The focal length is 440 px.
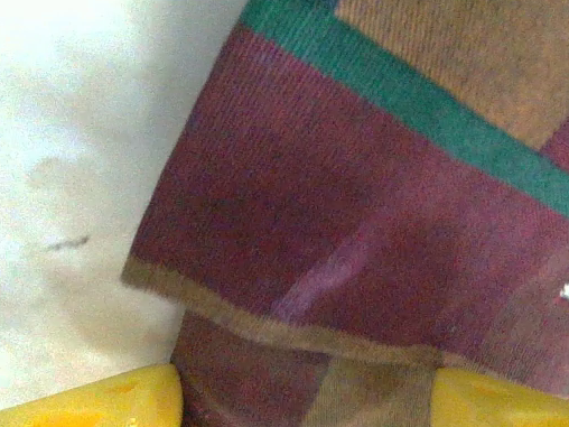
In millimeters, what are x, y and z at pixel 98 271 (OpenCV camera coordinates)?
(-33, 10, 79)

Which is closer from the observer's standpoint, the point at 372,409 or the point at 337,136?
the point at 337,136

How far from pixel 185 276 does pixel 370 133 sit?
39 mm

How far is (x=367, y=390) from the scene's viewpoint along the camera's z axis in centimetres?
9.1

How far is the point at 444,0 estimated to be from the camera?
6.3cm

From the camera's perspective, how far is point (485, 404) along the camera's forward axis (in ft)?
0.234

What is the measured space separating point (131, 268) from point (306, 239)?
0.030 metres

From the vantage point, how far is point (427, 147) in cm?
7.2

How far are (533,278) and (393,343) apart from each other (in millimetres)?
32

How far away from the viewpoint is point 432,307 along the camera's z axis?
0.087 m

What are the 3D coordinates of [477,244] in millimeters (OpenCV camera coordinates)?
(37, 6, 82)

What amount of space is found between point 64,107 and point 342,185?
0.042 meters

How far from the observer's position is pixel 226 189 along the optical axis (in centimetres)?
7.0

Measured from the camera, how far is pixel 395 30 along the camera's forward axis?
63 mm

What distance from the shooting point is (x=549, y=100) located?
73mm

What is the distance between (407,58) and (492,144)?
0.89 inches

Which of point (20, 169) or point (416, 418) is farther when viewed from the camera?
point (416, 418)

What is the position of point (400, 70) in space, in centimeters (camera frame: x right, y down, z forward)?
(1.7, -2.1, 6.6)

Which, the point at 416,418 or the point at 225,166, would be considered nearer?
the point at 225,166

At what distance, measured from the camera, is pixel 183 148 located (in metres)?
0.067
